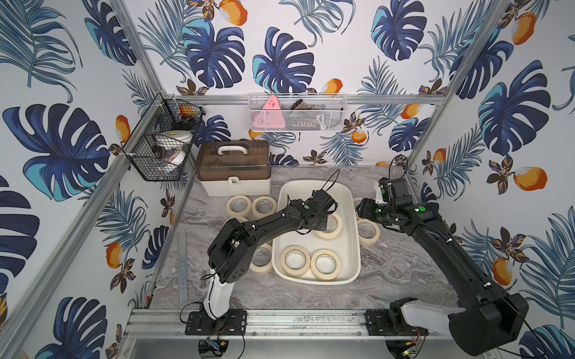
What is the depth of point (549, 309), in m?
0.567
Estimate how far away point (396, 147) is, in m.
1.171
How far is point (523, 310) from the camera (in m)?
0.391
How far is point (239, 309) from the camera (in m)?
0.790
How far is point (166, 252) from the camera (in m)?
0.946
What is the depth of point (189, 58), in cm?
83.9
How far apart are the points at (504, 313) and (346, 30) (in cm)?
87.0
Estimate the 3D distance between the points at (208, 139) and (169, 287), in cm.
69.0
